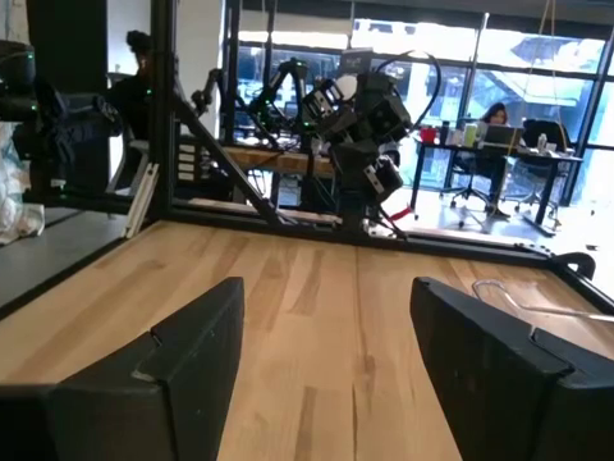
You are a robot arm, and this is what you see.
greater camera distance (point (95, 266), point (305, 33)) = point (305, 33)
distance from camera to point (83, 363) (m) = 0.37
point (511, 26) camera distance (m) = 4.49
point (488, 199) z-depth (m) = 4.79
line length point (95, 266) to point (83, 363) (m) = 0.23
farther from viewpoint point (389, 83) vs point (486, 218) = point (486, 218)
distance between point (488, 199) and point (389, 83) (m) = 4.61
est. distance point (305, 33) to point (511, 26) (m) = 2.22
